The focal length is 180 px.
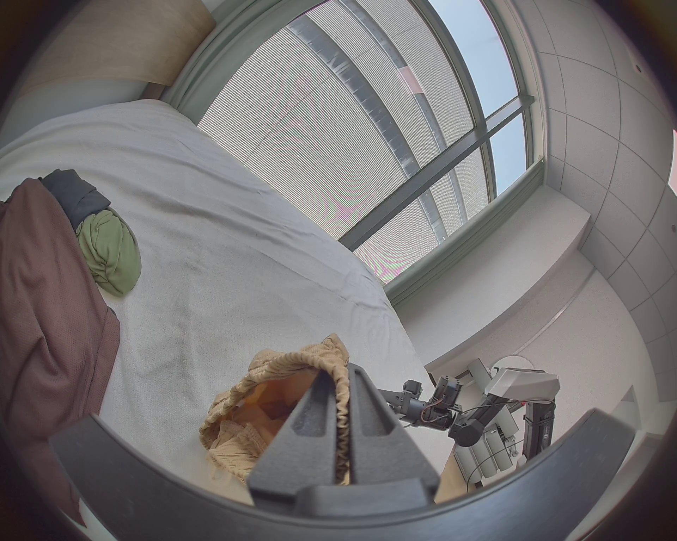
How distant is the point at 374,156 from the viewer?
3.856 feet

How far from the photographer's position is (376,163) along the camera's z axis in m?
1.215

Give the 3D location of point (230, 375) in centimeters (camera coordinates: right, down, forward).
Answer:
(-16.5, 16.1, 23.1)

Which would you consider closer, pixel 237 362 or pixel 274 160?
pixel 237 362

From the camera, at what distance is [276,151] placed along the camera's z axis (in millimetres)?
976

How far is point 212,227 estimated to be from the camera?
387 millimetres

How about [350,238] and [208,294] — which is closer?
[208,294]

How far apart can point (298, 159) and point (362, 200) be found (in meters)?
0.591

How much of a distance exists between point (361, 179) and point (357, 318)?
103.6 cm

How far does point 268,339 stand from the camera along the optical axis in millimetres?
339

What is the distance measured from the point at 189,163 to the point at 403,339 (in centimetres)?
133.4

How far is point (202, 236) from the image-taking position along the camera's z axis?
34.5cm

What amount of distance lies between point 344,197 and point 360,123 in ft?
1.771

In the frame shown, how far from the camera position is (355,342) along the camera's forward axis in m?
0.588

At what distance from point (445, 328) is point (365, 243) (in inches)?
49.94

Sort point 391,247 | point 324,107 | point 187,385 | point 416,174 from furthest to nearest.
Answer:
point 391,247 > point 416,174 > point 324,107 > point 187,385

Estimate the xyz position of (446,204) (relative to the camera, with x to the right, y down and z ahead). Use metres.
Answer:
(1.029, -0.627, 1.528)

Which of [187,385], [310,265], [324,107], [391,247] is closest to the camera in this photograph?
[187,385]

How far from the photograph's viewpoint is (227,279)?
13.58 inches

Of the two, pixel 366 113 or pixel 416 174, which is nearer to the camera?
pixel 366 113

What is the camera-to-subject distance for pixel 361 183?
130.1cm

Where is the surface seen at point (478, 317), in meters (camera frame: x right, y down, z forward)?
(1.450, 0.489, 1.570)

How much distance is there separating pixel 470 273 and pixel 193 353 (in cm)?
233.7
